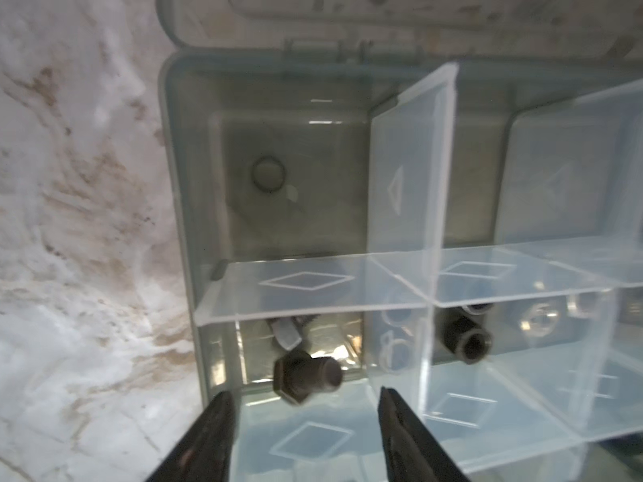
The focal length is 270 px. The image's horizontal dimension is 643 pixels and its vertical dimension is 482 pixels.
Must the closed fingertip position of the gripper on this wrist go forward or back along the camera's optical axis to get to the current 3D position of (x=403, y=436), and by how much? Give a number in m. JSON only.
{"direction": "back", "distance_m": 0.021}

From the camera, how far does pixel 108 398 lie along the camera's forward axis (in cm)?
12.9

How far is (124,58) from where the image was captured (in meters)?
0.106

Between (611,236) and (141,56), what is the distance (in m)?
0.188

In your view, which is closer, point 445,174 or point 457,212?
point 445,174

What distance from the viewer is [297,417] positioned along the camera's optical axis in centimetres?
12.6

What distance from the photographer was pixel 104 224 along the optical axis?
11.5cm

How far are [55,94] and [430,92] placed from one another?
5.43 inches

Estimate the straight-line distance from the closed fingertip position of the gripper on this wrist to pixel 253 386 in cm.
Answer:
6.0

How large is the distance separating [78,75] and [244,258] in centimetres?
9.3

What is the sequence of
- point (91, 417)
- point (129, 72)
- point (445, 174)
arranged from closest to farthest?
point (445, 174) < point (129, 72) < point (91, 417)

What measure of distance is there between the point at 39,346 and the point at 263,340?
0.343ft

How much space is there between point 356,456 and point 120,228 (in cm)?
13.5

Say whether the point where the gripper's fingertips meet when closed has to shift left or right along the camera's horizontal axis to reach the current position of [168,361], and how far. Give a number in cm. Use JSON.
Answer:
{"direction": "left", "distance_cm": 7.2}

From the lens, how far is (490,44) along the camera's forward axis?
5.32 inches

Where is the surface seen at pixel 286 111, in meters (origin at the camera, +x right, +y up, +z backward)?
(-0.015, 0.051, -0.119)

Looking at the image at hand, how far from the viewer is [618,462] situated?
0.551ft

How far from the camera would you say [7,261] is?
109mm

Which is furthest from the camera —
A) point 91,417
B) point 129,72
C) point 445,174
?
point 91,417

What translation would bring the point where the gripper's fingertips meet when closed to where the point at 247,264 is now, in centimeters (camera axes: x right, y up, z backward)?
(-2.8, 4.4, -3.3)

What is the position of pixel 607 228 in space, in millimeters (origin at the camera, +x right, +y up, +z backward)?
(103, 4, -105)

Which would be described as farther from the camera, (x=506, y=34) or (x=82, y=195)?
(x=506, y=34)

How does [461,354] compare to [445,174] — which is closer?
[445,174]

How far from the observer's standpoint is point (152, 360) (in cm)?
13.0

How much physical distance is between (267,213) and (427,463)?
101mm

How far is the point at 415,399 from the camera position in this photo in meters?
0.097

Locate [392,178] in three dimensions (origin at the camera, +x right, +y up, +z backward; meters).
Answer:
(0.028, 0.022, -0.110)
